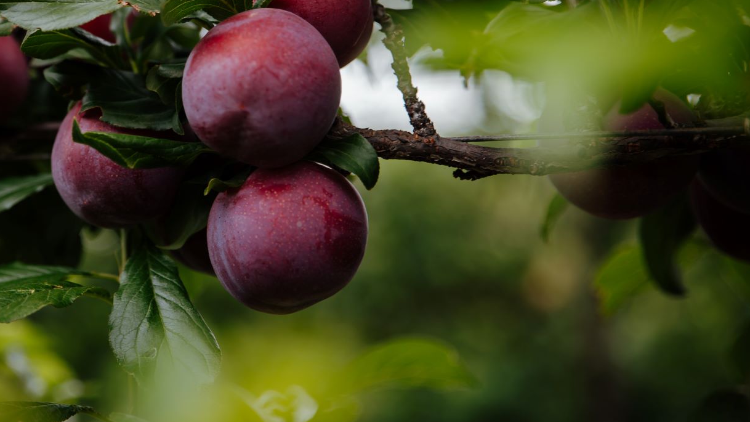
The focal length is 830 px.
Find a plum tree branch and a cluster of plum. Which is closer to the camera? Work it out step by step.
Plum tree branch: at (403, 72), depth ≈ 28.5 cm
Cluster of plum: at (259, 129), depth ≈ 25.2 cm
Comparison: 25.2 < 28.5
Answer: cluster of plum
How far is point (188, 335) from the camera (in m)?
0.27
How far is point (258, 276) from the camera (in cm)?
26.2
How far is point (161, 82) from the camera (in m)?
0.29
